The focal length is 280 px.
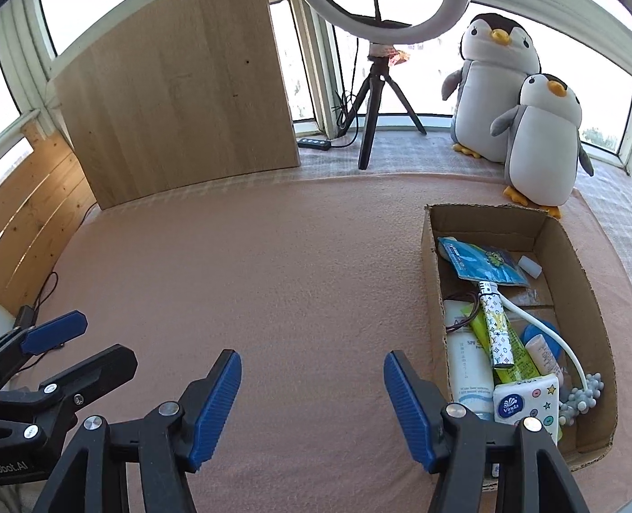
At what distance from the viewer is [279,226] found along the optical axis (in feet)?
1.245

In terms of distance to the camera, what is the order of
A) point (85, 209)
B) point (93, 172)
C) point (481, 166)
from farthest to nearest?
point (85, 209), point (93, 172), point (481, 166)

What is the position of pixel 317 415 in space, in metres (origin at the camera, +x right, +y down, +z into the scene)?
(0.002, 0.137, 0.213)

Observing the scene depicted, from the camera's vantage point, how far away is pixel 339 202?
0.392 metres

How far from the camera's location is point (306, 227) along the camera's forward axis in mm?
369

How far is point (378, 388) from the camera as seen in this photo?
220 millimetres

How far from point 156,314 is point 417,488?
35.2 centimetres

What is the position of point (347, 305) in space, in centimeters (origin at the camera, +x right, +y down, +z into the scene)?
(3.2, 5.0, 28.1)

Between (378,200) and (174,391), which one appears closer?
(174,391)

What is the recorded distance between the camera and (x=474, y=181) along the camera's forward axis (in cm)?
38.5

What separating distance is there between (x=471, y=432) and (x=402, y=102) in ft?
1.713

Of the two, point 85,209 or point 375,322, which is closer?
point 375,322

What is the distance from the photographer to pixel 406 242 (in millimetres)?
324

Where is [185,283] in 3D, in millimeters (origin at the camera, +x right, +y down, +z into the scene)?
(-174, 33, 342)

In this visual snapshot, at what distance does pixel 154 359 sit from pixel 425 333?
0.302m

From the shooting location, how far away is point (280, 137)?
0.447 metres

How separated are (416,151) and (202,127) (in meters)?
0.392

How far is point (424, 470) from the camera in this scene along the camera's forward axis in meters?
0.163

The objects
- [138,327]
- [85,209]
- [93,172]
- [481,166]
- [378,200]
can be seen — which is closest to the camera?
[138,327]

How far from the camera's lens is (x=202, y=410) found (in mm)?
68

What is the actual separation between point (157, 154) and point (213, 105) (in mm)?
166

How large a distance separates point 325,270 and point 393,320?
0.098 m

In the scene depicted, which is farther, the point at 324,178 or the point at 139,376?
the point at 324,178
